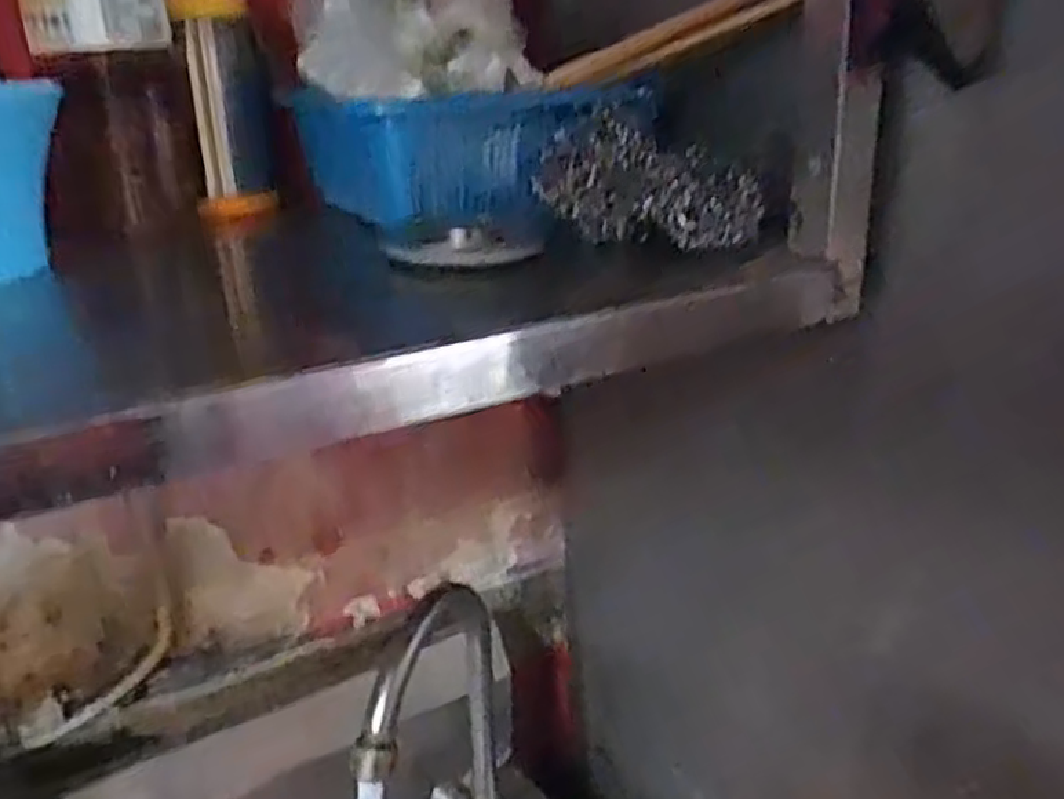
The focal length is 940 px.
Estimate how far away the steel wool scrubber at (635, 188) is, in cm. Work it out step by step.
Endpoints: (551, 143), (753, 241)
Physical span ≈ 10.5 cm
Span in pixels = sqrt((753 - 551)^2 + (241 - 143)^2) = 225 px
Distance from the camera = focal length * physical span / span in pixels = 940 * 10.5 / 225 = 43.9 cm
